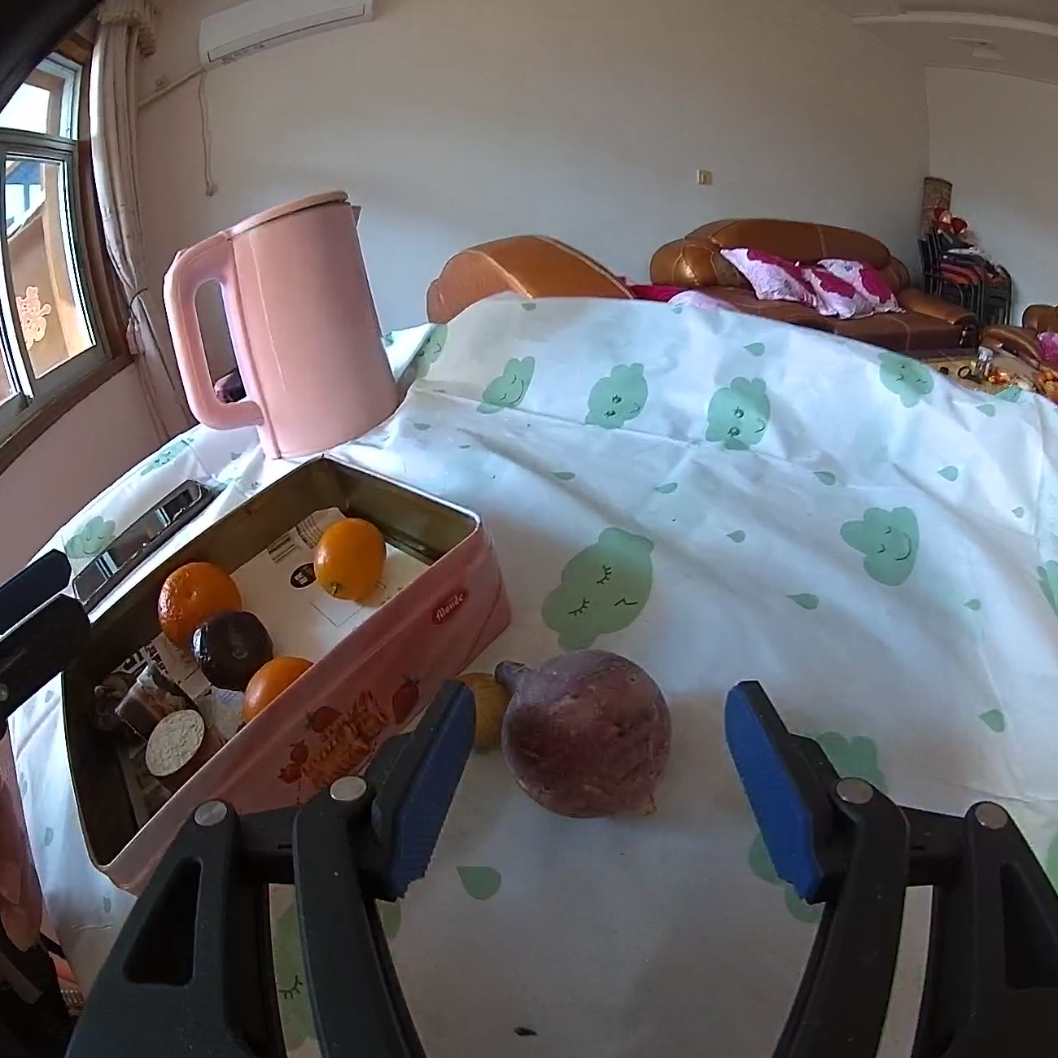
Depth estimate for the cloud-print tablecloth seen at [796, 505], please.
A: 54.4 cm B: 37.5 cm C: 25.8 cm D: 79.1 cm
C

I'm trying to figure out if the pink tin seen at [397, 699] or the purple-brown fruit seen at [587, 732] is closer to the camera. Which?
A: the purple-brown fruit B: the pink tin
A

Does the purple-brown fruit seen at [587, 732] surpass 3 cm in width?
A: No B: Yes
B

